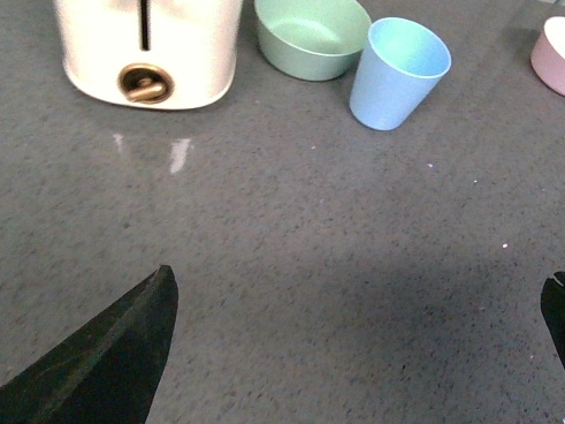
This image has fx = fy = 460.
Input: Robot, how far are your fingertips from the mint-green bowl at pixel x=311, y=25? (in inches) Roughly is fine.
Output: 18 in
